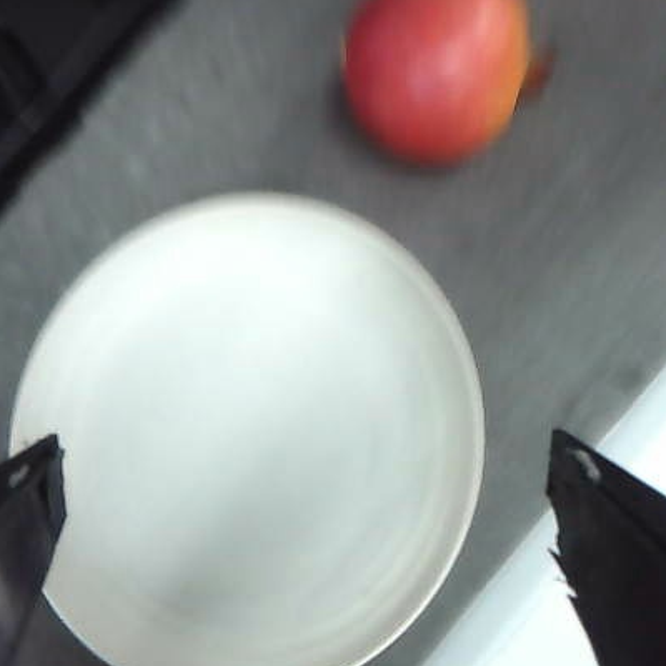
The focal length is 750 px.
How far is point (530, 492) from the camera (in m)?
0.307
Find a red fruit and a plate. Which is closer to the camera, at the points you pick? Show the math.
Red fruit: pixel (438, 55), depth ≈ 29.1 cm
Plate: pixel (247, 425), depth ≈ 33.0 cm
Comparison: 29.1 < 33.0
Closer: red fruit
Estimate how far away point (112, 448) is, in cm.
33.7
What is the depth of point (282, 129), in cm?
36.6
